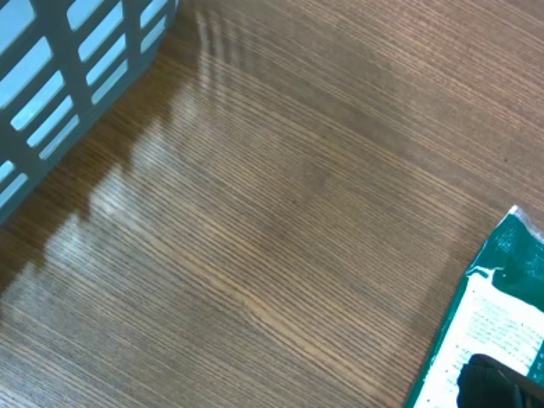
1. More than 20 cm between the camera and the spot at 176,28?
Yes.
2. Please report the distance between the lens and the spot at 124,3. Use centimeters. Number only.
17.6
3. Tell me whether the spot at 295,226 is closer to the camera than the spot at 80,337.
No.
